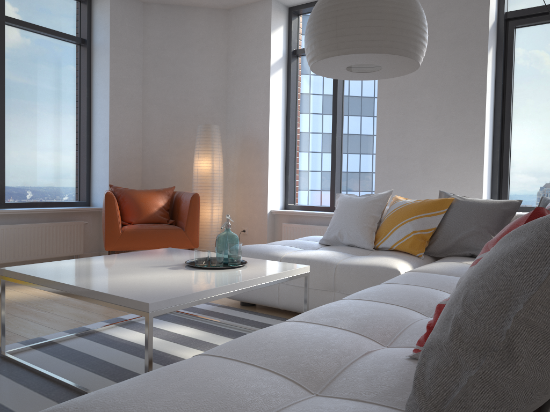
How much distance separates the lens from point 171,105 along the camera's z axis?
5675 millimetres

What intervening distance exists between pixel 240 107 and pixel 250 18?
3.36 ft

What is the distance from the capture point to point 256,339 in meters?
1.35

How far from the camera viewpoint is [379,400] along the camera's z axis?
1.00 m

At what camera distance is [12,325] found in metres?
2.85

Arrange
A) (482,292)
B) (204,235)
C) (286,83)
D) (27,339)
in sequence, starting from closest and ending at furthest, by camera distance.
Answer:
(482,292) → (27,339) → (204,235) → (286,83)

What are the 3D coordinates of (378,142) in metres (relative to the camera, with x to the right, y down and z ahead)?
(1.01, -0.62, 4.66)

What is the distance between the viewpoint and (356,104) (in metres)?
5.30

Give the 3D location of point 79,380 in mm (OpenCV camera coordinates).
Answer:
(-845, 752, 2055)

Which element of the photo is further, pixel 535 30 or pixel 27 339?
pixel 535 30

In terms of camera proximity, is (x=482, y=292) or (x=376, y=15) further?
(x=376, y=15)

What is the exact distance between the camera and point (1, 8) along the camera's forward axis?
15.2 ft

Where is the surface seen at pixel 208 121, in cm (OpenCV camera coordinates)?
(-81, -102, 575)

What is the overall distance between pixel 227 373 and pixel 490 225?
2460mm

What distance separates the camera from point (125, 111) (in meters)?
5.44

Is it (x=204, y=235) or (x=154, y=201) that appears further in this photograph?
(x=204, y=235)

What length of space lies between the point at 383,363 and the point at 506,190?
3.76 meters

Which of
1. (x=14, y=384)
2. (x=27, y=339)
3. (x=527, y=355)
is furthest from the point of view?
(x=27, y=339)

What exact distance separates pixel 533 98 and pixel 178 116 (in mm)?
3756

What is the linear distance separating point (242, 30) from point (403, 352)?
5.05m

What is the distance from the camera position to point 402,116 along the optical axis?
4.52 meters

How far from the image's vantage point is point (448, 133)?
428cm

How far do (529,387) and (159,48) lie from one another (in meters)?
5.64
